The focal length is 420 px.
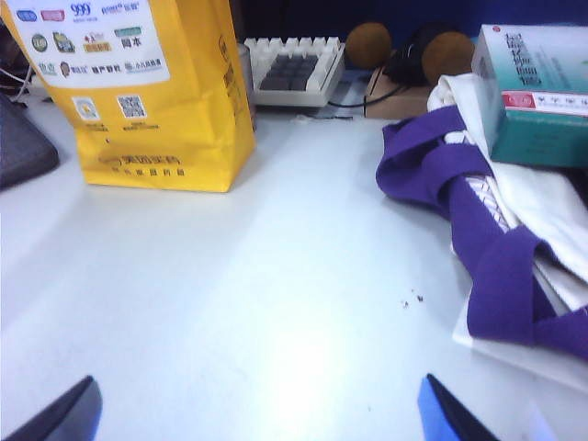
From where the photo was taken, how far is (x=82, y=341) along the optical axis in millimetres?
270

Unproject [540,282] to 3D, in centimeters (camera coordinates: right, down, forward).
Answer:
(13.3, 3.5, 23.2)

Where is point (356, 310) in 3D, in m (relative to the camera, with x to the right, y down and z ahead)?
(0.037, 0.060, 0.275)

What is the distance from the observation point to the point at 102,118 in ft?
1.142

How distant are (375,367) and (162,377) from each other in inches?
4.89

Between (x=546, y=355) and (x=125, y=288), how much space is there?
276mm

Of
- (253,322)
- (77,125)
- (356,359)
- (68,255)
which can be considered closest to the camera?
(356,359)

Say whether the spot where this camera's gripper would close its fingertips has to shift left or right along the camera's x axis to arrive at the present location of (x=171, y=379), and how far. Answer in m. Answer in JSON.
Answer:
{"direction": "left", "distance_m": 0.065}

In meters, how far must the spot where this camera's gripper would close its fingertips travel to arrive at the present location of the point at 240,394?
0.152

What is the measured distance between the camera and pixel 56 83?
0.338 m

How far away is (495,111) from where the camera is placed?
11.55 inches

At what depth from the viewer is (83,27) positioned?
299mm

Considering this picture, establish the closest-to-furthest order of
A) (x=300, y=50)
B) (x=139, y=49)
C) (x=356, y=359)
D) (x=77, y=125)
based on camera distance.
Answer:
(x=356, y=359), (x=139, y=49), (x=77, y=125), (x=300, y=50)

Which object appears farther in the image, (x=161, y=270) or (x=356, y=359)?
(x=161, y=270)

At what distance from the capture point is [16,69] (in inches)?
25.50

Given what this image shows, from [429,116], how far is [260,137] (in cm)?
21.0

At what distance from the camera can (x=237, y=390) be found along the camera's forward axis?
23.5 centimetres

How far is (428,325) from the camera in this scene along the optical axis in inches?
10.30

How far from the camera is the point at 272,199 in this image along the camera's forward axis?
0.384 m

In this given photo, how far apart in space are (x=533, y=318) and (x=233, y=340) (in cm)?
17.2

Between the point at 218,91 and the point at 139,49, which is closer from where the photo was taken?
the point at 139,49

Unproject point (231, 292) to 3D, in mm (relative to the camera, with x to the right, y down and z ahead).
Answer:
(-48, 52, 295)

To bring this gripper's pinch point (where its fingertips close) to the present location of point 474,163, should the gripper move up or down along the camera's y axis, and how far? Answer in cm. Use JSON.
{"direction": "up", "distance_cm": 7.6}

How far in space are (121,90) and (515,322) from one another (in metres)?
0.315

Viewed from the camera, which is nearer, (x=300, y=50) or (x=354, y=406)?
(x=354, y=406)

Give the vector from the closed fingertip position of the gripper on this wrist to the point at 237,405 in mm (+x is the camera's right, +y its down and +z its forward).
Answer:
(-25, 64, 132)

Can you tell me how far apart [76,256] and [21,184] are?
0.162 m
